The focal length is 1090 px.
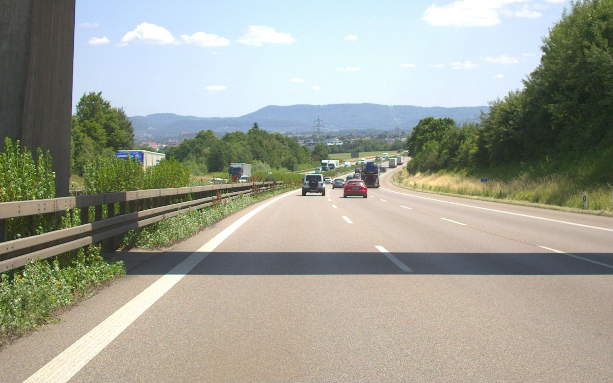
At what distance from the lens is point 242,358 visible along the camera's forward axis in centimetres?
922

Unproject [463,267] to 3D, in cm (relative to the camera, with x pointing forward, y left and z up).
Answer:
(1876, -272, -136)

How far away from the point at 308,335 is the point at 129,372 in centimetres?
256

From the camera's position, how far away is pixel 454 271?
59.2ft

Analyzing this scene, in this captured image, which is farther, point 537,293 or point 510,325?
point 537,293

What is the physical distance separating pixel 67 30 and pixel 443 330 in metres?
10.5

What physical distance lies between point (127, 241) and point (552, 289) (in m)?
9.62

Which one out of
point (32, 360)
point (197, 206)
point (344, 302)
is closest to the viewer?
point (32, 360)

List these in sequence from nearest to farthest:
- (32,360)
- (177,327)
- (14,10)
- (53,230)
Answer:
(32,360)
(177,327)
(53,230)
(14,10)

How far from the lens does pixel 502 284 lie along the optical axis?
15.9 meters

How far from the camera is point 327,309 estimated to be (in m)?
12.8

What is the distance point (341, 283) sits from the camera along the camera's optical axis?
15.7m

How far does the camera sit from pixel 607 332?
36.2 ft

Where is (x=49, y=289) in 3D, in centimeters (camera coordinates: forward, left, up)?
(1142, 266, -106)

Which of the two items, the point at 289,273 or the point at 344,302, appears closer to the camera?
the point at 344,302

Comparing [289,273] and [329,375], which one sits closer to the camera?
[329,375]

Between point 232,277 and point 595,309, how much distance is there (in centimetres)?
577

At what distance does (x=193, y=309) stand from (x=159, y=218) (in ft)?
36.7

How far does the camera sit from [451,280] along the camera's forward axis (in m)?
16.5

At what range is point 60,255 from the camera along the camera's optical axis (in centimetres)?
1363

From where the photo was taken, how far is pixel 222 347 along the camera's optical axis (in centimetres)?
978

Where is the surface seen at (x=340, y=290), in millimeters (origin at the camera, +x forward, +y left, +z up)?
(14741, -485, -1385)

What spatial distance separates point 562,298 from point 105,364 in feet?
23.5
